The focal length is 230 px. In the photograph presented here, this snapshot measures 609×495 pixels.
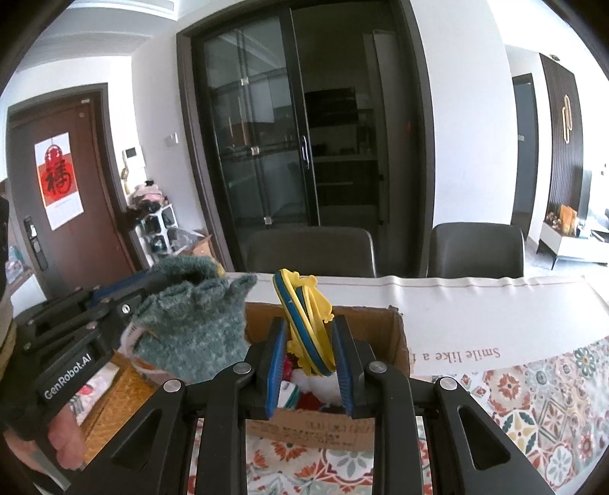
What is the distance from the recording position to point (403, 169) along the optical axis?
1.356 m

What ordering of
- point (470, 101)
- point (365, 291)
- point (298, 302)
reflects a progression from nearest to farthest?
point (298, 302) → point (365, 291) → point (470, 101)

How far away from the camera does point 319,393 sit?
0.876ft

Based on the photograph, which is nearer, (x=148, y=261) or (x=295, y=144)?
(x=295, y=144)

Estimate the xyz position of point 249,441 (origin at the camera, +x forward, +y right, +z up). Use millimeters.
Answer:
(269, -88, -268)

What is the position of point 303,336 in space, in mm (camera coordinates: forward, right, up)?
(102, -2, -33)

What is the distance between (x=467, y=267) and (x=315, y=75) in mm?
1445

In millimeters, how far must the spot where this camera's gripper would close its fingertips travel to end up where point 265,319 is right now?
214

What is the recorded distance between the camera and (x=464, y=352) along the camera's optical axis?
346 millimetres

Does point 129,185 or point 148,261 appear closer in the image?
point 129,185

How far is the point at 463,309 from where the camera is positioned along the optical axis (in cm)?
43.9

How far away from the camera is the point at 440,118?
943 millimetres

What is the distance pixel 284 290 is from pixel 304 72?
5.426ft

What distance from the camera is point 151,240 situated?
5.205 feet

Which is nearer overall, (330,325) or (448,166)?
(330,325)

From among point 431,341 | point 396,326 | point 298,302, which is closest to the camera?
point 298,302

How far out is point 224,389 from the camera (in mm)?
64

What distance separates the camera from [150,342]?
133 mm

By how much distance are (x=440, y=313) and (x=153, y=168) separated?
6.787 ft

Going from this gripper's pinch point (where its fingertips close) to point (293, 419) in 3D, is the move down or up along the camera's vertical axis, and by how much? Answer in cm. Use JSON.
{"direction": "down", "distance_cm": 11.6}

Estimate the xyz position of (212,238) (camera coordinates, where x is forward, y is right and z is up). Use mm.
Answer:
(1699, -736, 186)

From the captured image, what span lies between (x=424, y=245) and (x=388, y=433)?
1.493 meters

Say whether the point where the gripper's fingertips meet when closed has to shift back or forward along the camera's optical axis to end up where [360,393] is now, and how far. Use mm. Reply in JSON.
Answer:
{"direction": "back", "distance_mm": 62}

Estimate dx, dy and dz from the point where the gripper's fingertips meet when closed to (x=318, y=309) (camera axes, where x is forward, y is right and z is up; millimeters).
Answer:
(-15, 4, 13)

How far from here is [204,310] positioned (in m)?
0.134

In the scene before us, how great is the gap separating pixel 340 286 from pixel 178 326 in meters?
0.482

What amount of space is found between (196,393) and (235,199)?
1.711 metres
